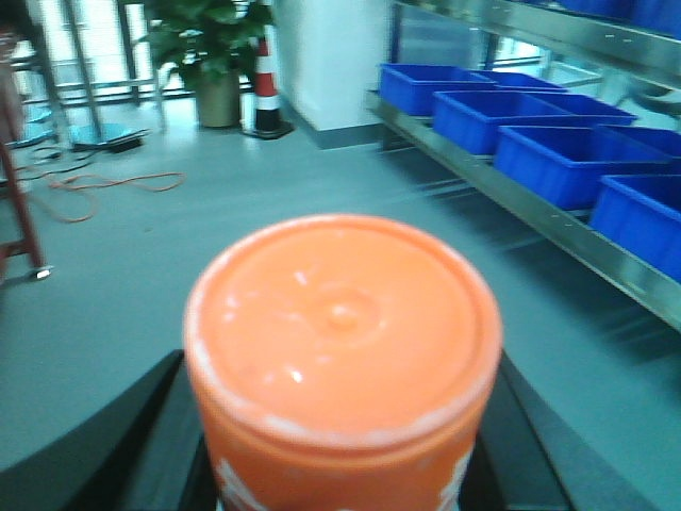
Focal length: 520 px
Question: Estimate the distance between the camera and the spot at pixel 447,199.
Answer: 7.7 feet

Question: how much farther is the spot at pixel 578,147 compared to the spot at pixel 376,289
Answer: 6.6 feet

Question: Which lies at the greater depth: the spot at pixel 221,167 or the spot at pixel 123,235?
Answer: the spot at pixel 221,167

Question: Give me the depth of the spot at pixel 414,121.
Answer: 7.8 feet

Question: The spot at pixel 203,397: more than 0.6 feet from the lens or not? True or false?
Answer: false

